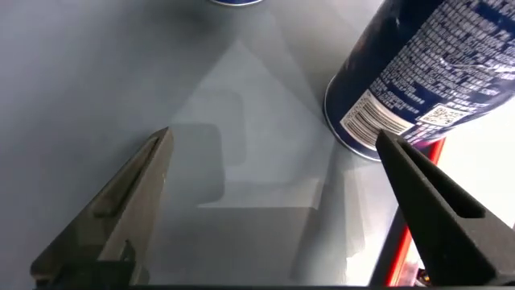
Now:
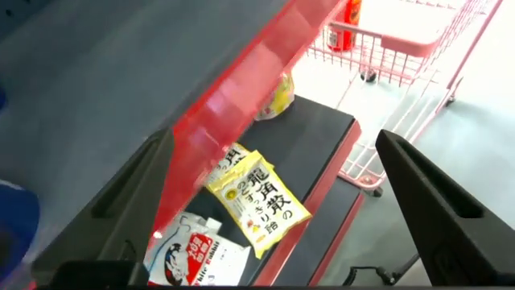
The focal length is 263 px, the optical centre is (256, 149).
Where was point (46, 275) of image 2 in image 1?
on the gripper
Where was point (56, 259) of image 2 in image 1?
on the gripper
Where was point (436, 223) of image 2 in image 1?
on the gripper
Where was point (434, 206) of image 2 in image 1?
on the gripper
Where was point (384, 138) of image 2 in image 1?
on the gripper
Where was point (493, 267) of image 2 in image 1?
on the gripper
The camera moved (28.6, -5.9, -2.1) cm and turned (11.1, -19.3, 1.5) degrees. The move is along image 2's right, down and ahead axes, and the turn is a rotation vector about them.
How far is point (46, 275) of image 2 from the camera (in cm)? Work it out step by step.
In image 1: it moves with the camera, so can't triangulate
Depth: about 6.2 cm
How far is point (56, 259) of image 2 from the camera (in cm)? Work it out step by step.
In image 1: it moves with the camera, so can't triangulate
Depth: about 6.3 cm
